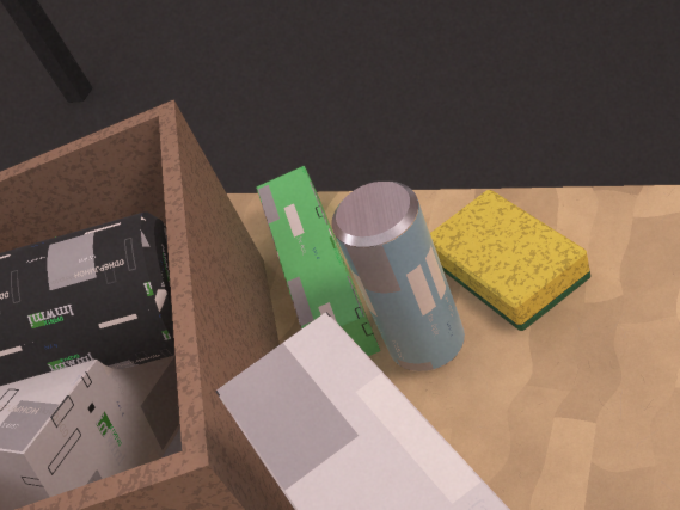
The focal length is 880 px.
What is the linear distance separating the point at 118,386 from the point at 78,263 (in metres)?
0.080

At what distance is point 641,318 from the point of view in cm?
57.1

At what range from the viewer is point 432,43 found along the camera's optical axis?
80.84 inches

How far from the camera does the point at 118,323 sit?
48.1 cm

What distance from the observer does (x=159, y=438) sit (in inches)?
21.61

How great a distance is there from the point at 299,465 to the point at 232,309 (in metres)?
0.212

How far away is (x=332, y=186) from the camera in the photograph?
1823 millimetres

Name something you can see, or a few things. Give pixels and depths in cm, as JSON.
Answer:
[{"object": "jar", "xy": [48, 308], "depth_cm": 47.8}, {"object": "sponge", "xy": [509, 258], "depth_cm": 60.0}, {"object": "box", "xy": [313, 257], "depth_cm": 64.1}, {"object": "can", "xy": [399, 274], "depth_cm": 52.0}]

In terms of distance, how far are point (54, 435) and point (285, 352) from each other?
0.160 metres

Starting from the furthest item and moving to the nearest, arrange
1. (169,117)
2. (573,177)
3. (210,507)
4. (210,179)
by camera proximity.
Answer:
(573,177)
(210,179)
(169,117)
(210,507)

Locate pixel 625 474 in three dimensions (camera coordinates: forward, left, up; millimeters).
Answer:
(505, -160, -124)

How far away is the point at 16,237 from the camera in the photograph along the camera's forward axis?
638 mm

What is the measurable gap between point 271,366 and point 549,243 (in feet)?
0.927

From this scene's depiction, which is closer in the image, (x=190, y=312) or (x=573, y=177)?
(x=190, y=312)

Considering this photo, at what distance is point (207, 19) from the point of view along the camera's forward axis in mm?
2491

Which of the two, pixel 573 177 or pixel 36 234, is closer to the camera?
pixel 36 234

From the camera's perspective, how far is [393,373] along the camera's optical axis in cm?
60.1

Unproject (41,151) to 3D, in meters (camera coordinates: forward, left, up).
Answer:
(2.302, 0.799, 0.279)
